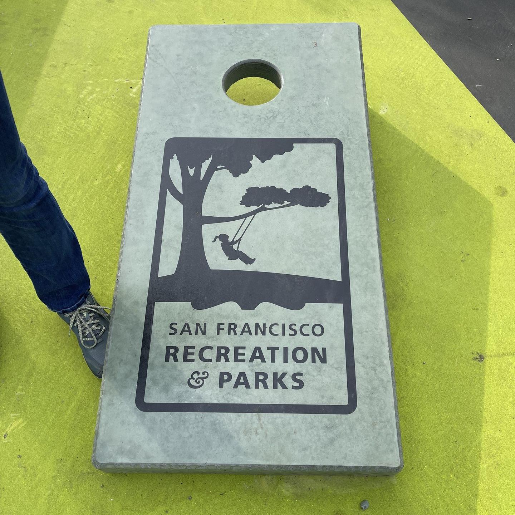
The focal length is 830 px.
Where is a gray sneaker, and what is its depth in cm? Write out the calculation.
Pixel: (90, 332)
Edges: (88, 294), (98, 377)
Size in the image = √((98 - 88)² + (377 - 294)²) = 84 px
Actual size ≈ 19.9 cm
Distance = focal length × actual size / size in the image = 830 × 19.9 / 84 = 196.6 cm
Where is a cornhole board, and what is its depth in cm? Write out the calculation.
Pixel: (250, 264)
Edges: (247, 471), (256, 26)
Size in the image = √((256 - 247)² + (471 - 26)²) = 445 px
Actual size ≈ 105.3 cm
Distance = focal length × actual size / size in the image = 830 × 105.3 / 445 = 196.4 cm
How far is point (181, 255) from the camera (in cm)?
198.3
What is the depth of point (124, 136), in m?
2.39
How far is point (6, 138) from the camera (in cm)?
166.0
